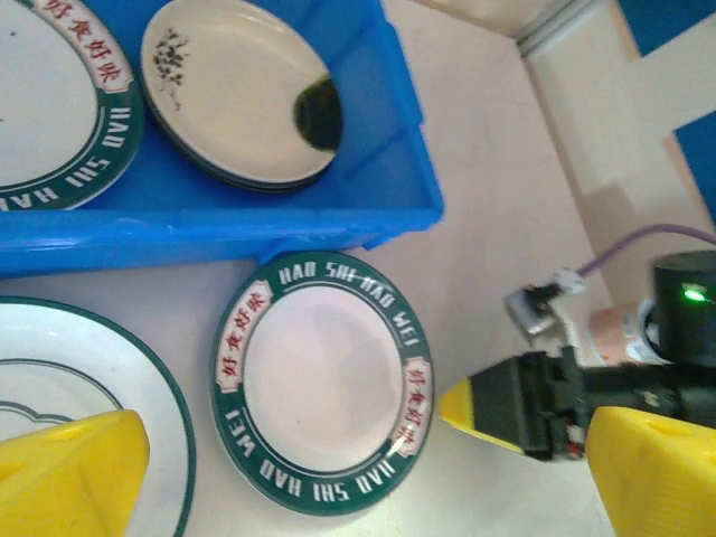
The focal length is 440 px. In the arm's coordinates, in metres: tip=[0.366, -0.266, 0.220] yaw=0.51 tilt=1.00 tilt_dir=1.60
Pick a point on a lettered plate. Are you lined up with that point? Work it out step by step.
Lettered plate: at (56, 112)
Going straight down, the gripper lands at: (163, 444)
Error right in the picture ≈ -0.090 m
Error up in the picture ≈ 0.183 m
Picture right, in the arm's axes = (cos(yaw), sin(yaw)) = (cos(0.51), sin(0.51)) = (0.873, 0.488)
Picture up, in the arm's axes = (-sin(yaw), cos(yaw)) = (-0.488, 0.873)
Move = error right * picture right + error up * picture up = -0.090 * (0.873, 0.488) + 0.183 * (-0.488, 0.873) = (-0.168, 0.116) m
Target = tip + move = (0.366, -0.266) + (-0.168, 0.116) = (0.198, -0.150) m
Length of the move = sqrt((-0.168)^2 + 0.116^2) = 0.204 m
Lined up (within 0.02 m)? 0.204 >= 0.02, so no
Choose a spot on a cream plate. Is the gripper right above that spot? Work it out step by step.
Cream plate: at (229, 95)
Going straight down, the gripper lands at: (163, 444)
Error right in the picture ≈ 0.006 m
Error up in the picture ≈ 0.238 m
Picture right, in the arm's axes = (cos(yaw), sin(yaw)) = (cos(0.51), sin(0.51)) = (0.873, 0.488)
Picture up, in the arm's axes = (-sin(yaw), cos(yaw)) = (-0.488, 0.873)
Move = error right * picture right + error up * picture up = 0.006 * (0.873, 0.488) + 0.238 * (-0.488, 0.873) = (-0.111, 0.211) m
Target = tip + move = (0.366, -0.266) + (-0.111, 0.211) = (0.255, -0.055) m
Length of the move = sqrt((-0.111)^2 + 0.211^2) = 0.238 m
Lined up (within 0.02 m)? 0.238 >= 0.02, so no
